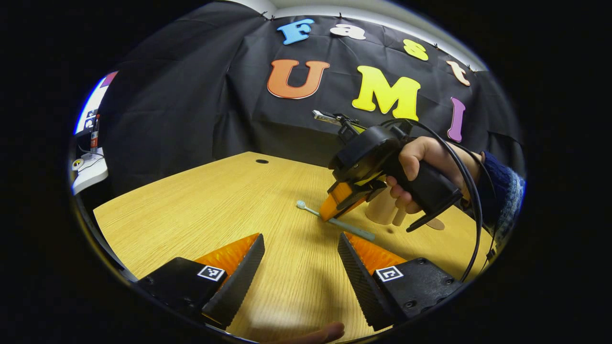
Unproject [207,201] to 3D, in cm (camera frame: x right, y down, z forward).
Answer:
(-17.6, 5.2, 23.4)

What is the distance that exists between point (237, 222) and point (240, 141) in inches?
23.73

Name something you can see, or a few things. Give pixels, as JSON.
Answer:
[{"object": "coaster", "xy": [436, 223]}]

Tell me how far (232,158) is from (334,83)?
23.24 inches

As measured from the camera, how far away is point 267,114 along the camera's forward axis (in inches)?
25.18

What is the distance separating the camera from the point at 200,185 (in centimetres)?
27.8

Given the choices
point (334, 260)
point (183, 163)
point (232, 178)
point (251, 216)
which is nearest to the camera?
point (334, 260)

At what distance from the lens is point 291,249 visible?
17.9cm

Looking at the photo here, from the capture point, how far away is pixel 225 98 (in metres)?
0.599

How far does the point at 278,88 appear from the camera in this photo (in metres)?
0.610

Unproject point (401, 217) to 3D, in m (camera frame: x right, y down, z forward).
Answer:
(0.195, 0.094, 0.253)

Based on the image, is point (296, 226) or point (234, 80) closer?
point (296, 226)

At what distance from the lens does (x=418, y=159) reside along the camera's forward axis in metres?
0.133

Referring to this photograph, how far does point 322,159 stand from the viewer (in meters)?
0.679

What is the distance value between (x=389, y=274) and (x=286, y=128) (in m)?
0.678

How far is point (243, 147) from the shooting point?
70.6 cm

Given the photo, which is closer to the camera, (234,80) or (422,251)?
(422,251)

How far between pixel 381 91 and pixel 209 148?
0.885 metres
